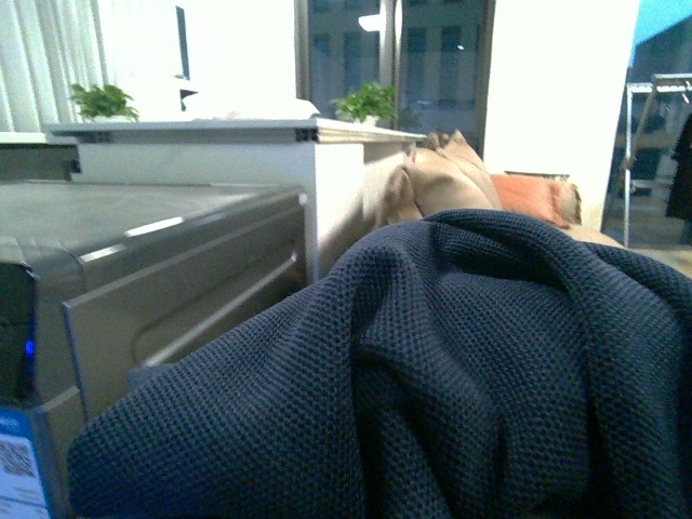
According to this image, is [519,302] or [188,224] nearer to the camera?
[519,302]

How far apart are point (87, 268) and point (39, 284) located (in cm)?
3.5

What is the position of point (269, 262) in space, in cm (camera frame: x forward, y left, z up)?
(59.5, 10.6, 0.3)

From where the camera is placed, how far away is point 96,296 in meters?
0.291

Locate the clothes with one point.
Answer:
(454,380)

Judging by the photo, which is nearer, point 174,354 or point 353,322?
point 353,322

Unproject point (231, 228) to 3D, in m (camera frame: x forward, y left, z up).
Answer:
(0.489, 0.130, 0.041)

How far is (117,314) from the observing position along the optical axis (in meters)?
0.311

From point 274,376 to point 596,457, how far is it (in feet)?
0.155

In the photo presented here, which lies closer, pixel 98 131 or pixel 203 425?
pixel 203 425

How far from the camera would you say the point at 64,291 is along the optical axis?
0.879 ft

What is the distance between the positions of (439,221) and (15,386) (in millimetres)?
285

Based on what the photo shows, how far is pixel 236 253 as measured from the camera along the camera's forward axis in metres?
0.497

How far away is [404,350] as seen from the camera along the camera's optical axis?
0.061 m

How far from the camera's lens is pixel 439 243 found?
0.084 metres

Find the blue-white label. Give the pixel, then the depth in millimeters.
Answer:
(20, 466), 270 millimeters

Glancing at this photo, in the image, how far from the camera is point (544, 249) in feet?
0.237

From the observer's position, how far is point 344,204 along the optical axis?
89.0cm

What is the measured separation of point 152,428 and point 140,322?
304 millimetres
